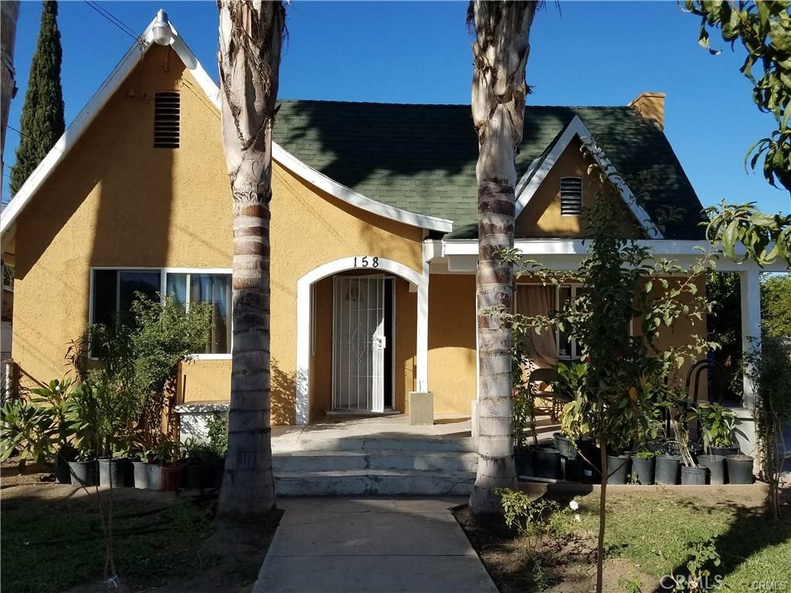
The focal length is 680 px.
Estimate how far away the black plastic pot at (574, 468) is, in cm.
847.7
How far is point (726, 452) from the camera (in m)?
8.73
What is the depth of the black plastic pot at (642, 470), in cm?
838.3
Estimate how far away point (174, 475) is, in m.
8.09
